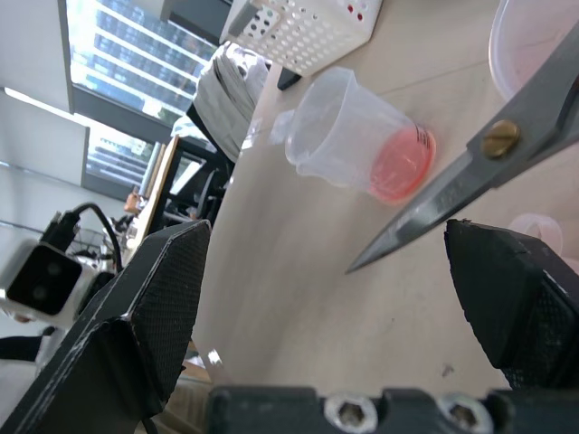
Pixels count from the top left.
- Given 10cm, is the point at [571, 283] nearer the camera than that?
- yes
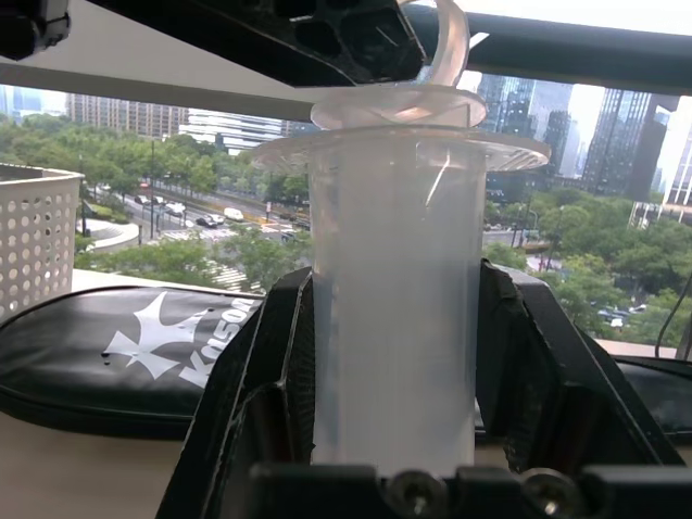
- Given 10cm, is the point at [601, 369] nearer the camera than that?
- yes
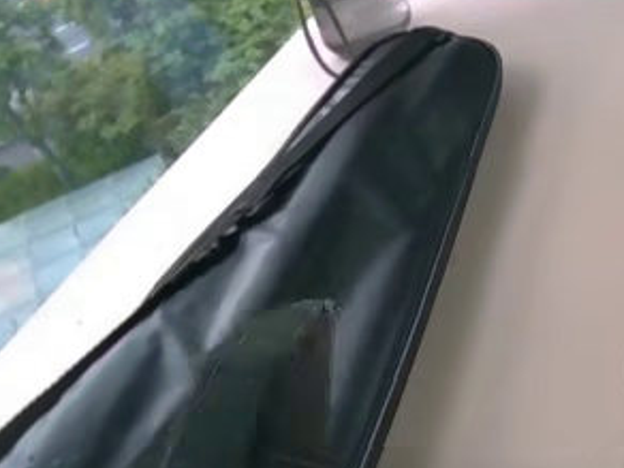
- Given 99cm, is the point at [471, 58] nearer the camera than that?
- yes
